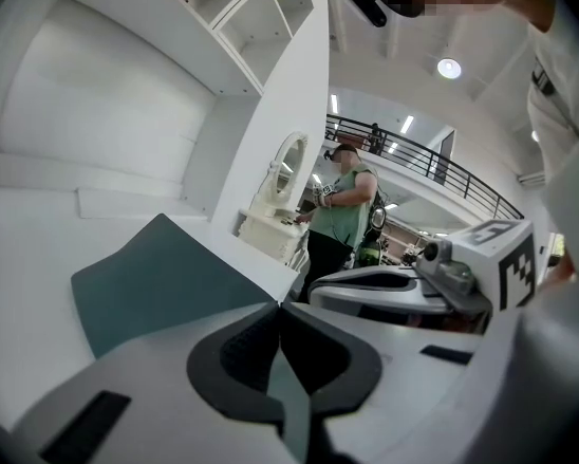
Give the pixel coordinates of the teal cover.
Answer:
[163,280]

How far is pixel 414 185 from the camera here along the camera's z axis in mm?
3339

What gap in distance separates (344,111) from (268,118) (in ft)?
14.746

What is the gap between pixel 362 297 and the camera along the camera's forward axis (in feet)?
0.338

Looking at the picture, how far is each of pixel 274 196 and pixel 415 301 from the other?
4.585ft

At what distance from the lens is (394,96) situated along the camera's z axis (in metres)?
3.293

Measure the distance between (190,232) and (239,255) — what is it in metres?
0.157

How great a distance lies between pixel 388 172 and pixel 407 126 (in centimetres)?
168.4

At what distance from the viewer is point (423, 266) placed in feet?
0.423

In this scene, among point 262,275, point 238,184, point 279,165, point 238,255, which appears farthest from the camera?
point 279,165

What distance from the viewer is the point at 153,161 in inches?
17.19

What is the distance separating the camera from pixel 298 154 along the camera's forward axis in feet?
5.234

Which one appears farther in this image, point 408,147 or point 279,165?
point 408,147

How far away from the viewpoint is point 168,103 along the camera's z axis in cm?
37.2

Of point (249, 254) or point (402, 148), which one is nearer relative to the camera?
point (249, 254)

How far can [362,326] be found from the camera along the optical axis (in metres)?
0.066

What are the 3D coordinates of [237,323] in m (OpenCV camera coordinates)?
(-0.025, 0.045, 0.069)

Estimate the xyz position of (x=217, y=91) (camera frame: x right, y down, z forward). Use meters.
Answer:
(-0.289, -0.577, 0.480)
